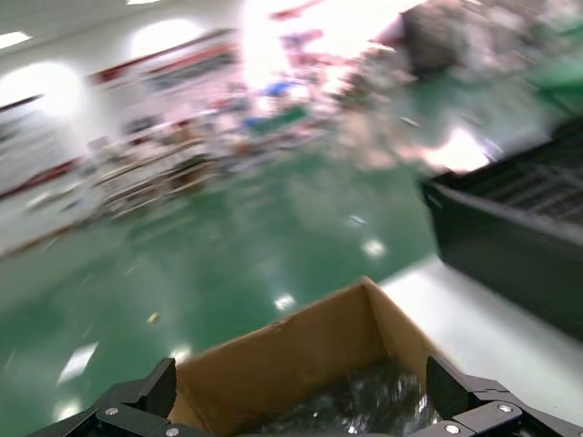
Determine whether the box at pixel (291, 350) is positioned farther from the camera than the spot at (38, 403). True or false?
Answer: False
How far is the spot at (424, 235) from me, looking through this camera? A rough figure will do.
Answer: About 2.3 meters
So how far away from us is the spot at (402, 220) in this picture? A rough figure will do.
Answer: About 2.6 meters
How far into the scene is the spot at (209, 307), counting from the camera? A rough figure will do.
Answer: About 2.5 meters
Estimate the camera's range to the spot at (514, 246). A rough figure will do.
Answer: About 0.4 meters
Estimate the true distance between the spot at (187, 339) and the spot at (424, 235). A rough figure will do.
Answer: About 1.6 meters
